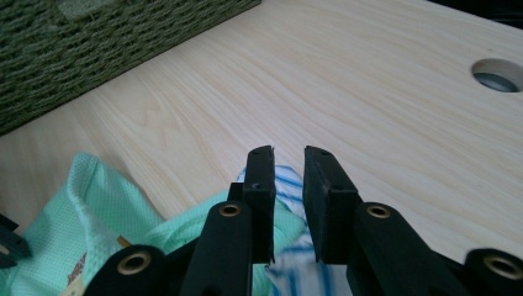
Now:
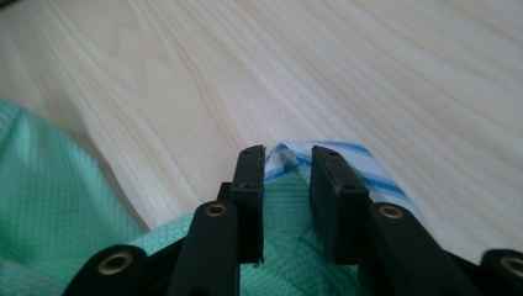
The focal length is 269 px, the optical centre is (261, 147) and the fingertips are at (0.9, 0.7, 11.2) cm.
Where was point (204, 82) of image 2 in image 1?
[201, 139]
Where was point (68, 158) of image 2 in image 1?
[121, 186]
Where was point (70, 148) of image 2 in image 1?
[122, 181]
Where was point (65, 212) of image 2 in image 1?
[121, 216]
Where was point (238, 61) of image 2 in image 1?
[222, 126]
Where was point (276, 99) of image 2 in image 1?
[245, 147]
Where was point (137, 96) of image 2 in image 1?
[160, 150]
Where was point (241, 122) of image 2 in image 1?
[224, 161]
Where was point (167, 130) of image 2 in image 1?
[179, 168]
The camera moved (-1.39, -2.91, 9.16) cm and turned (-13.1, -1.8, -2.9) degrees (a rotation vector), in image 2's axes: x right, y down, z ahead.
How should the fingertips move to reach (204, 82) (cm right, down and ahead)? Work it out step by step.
Match in image 1: (201, 139)
Lens distortion: small
Without the rotation = (201, 139) rotated by (13.1, 1.8, 2.9) degrees = (210, 73)
Disparity in y = 73 - 82 = -9 px, too small to triangulate
Depth ≈ 14.8 cm
Right of the camera = (x - centre x) · depth / focal length = (204 - 261) · 14.8 / 269 = -3.1 cm
Down from the camera = (y - centre y) · depth / focal length = (82 - 147) · 14.8 / 269 = -3.6 cm
Offset = (right, down, depth) - fingertips = (-3.1, -3.6, 14.8) - (0.9, 0.7, 11.2) = (-4.0, -4.3, 3.6) cm
Between the fingers? no
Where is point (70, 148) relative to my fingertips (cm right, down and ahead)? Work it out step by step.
Match in image 1: (122, 181)
Lens distortion: small
Without the rotation = (122, 181) rotated by (13.1, 1.8, 2.9) degrees = (133, 112)
Disparity in x = 133 - 70 = 63 px
Pixels from centre = 133 - 261 = -128 px
Depth = (focal length · move right - pixels from centre · move ahead) / disparity = (269 · (-1.39) - (-128) · 9.16) / 63 = (-373.91 - (-1172.48)) / 63 = 798.57 / 63 = 12.7 cm
Right of the camera = (x - centre x) · depth / focal length = (70 - 261) · 12.7 / 269 = -9.0 cm
Down from the camera = (y - centre y) · depth / focal length = (148 - 147) · 12.7 / 269 = 0.0 cm
Offset = (right, down, depth) - fingertips = (-9.0, 0.0, 12.7) - (0.9, 0.7, 11.2) = (-9.9, -0.7, 1.5) cm
Between the fingers? no
